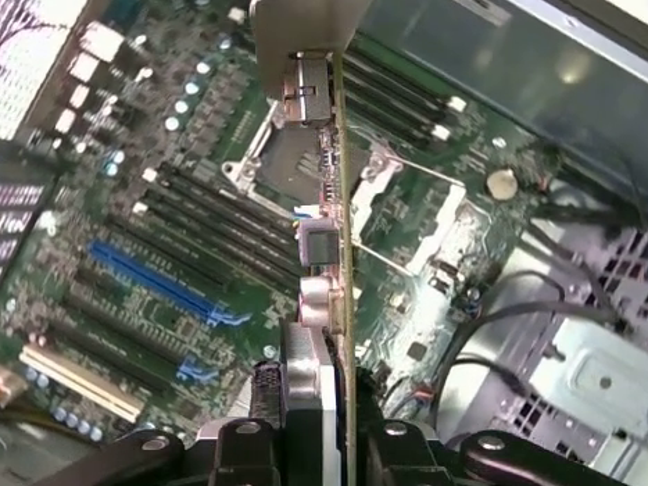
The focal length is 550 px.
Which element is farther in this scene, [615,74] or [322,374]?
[615,74]

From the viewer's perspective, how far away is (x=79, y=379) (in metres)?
0.35

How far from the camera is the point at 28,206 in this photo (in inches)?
12.95

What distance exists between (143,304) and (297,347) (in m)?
0.25

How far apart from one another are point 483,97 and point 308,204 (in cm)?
13.1

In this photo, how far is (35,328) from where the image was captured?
35.5 centimetres

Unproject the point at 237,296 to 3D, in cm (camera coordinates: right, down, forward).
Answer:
(-5.7, 3.5, 36.0)

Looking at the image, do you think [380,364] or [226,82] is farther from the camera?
[380,364]

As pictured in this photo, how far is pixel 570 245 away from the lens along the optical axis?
39.3 cm

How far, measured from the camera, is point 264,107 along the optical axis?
0.35 metres

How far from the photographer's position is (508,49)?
0.27m

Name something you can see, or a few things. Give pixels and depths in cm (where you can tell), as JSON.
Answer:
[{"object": "gpu", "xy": [339, 231]}, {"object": "motherboard", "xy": [192, 204], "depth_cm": 35.2}]

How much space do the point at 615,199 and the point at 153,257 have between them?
315 millimetres

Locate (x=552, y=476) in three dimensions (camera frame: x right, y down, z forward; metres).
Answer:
(0.038, 0.039, 0.094)

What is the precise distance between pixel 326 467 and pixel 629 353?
0.24 meters

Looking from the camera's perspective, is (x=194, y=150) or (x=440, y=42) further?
(x=194, y=150)

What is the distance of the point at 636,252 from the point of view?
1.179 feet

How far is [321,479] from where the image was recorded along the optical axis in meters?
0.12
